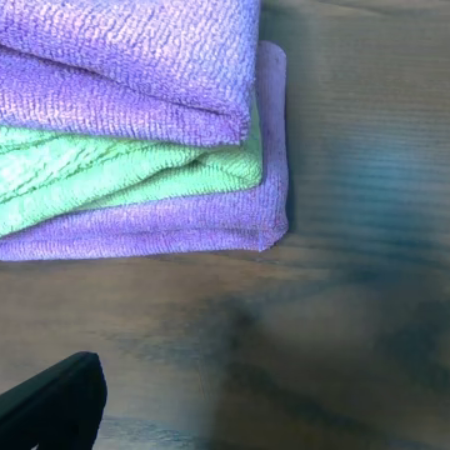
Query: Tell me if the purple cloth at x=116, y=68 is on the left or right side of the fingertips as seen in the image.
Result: left
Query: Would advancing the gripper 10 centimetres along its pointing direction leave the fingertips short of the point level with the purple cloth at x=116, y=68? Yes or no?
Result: no
